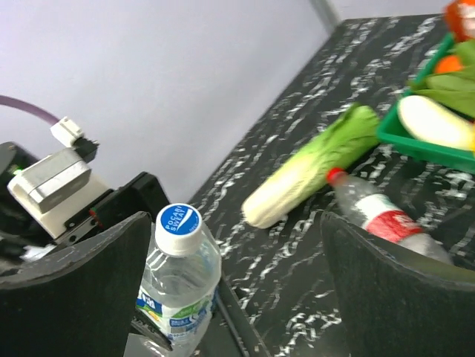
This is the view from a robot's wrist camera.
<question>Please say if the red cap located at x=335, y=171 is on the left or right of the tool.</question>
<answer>I'd say right.</answer>
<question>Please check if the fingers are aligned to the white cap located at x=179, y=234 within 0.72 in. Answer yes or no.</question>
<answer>No</answer>
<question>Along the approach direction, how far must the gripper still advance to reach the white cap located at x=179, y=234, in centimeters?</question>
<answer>0.8 cm ahead.</answer>
